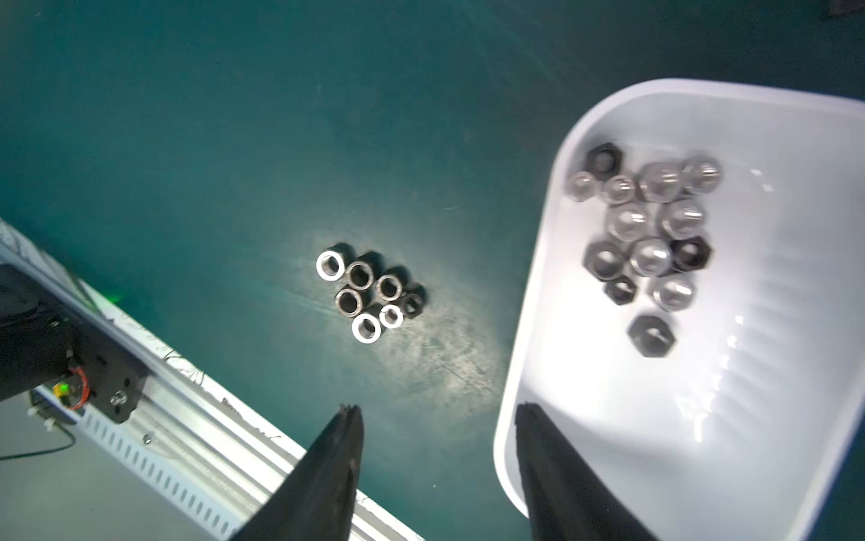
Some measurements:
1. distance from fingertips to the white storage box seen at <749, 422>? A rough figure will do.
The separation between the fingertips and the white storage box seen at <749, 422> measures 0.23 meters.
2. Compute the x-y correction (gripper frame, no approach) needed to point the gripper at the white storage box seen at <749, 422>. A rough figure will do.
To center the white storage box seen at <749, 422> on the tool axis, the gripper moves 0.21 meters to the right and 0.09 meters down.
